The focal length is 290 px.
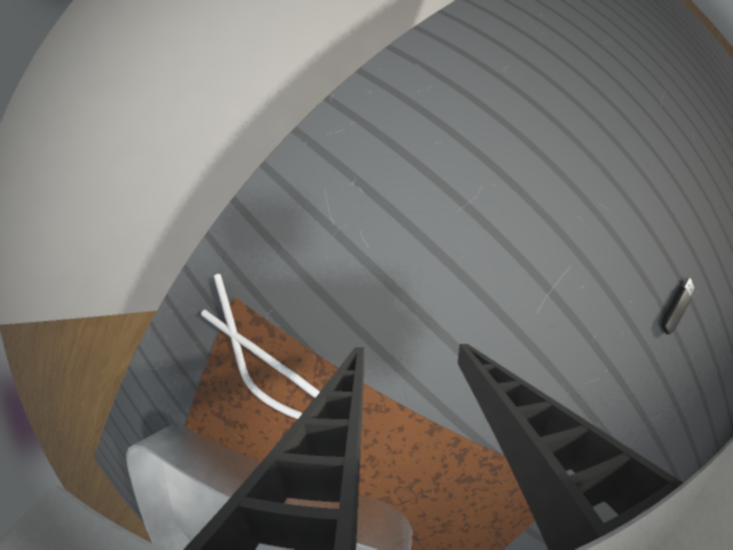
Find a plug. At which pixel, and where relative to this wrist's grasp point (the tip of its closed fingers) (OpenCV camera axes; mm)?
[677, 307], offset (224, -9, 14)

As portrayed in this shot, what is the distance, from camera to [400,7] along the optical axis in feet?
1.547

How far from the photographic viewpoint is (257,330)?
191 millimetres

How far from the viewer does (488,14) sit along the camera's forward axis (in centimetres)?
16.9

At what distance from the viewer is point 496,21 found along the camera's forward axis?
6.62 inches

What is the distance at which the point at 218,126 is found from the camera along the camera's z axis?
1.414ft

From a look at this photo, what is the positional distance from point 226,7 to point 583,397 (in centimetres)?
58.7

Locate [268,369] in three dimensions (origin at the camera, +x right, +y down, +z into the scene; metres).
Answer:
(-0.068, 0.066, 0.189)

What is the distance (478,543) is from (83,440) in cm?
286.5

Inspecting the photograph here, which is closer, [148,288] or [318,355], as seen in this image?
[318,355]

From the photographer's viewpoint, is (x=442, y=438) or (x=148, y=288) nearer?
(x=442, y=438)

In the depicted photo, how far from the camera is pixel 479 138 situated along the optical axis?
171 millimetres

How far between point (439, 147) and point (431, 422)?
0.180 m

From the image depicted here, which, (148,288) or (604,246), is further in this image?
(148,288)

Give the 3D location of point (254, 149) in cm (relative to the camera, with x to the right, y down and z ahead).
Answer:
(-24.1, -27.1, 55.8)

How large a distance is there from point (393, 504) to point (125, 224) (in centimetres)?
57.7

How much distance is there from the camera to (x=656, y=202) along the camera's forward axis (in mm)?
146

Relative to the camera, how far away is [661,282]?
14.5 centimetres
